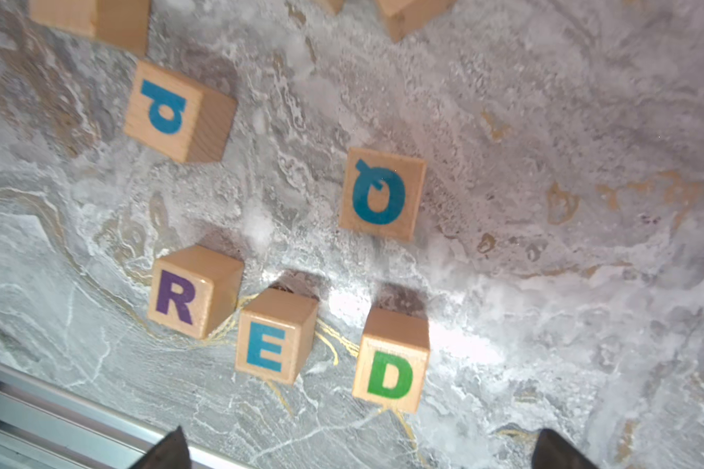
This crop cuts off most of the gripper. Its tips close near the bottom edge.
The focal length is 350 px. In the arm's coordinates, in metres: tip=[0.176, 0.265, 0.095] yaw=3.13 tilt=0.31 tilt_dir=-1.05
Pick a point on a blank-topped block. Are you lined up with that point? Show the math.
Blank-topped block: pixel (392, 362)
Spot straight below the gripper: (379, 351)
Error right in the image ≈ 0.006 m
Error up in the image ≈ -0.005 m
Image right, in the arm's axes = (cos(yaw), sin(yaw)) = (cos(3.13), sin(3.13)) = (-1.000, 0.012)
Image up, in the arm's axes = (-sin(yaw), cos(yaw)) = (-0.012, -1.000)
Move = error right × image right + error up × image up = 0.006 × (-1.000, 0.012) + (-0.005) × (-0.012, -1.000) = (-0.006, 0.005) m
Target = tip + move = (0.176, 0.265) + (-0.006, 0.005) = (0.170, 0.270) m
Distance to move = √((-0.006)² + 0.005²) = 0.008 m
Lined up (within 0.02 m)? 0.008 < 0.02, so yes
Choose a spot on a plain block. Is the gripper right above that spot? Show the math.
Plain block: pixel (277, 323)
Spot straight below the gripper: (379, 351)
Error right in the image ≈ -0.045 m
Error up in the image ≈ 0.008 m
Image right, in the arm's axes = (cos(yaw), sin(yaw)) = (cos(3.13), sin(3.13)) = (-1.000, 0.012)
Image up, in the arm's axes = (-sin(yaw), cos(yaw)) = (-0.012, -1.000)
Move = error right × image right + error up × image up = -0.045 × (-1.000, 0.012) + 0.008 × (-0.012, -1.000) = (0.045, -0.009) m
Target = tip + move = (0.176, 0.265) + (0.045, -0.009) = (0.221, 0.256) m
Distance to move = √(0.045² + (-0.009)²) = 0.046 m
Lined up (within 0.02 m)? 0.046 ≥ 0.02, so no
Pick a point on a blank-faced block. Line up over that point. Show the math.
Blank-faced block: pixel (197, 278)
Spot straight below the gripper: (379, 351)
Error right in the image ≈ -0.081 m
Error up in the image ≈ 0.026 m
Image right, in the arm's axes = (cos(yaw), sin(yaw)) = (cos(3.13), sin(3.13)) = (-1.000, 0.012)
Image up, in the arm's axes = (-sin(yaw), cos(yaw)) = (-0.012, -1.000)
Move = error right × image right + error up × image up = -0.081 × (-1.000, 0.012) + 0.026 × (-0.012, -1.000) = (0.081, -0.027) m
Target = tip + move = (0.176, 0.265) + (0.081, -0.027) = (0.257, 0.238) m
Distance to move = √(0.081² + (-0.027)²) = 0.085 m
Lined up before moving (within 0.02 m)? 0.085 ≥ 0.02, so no
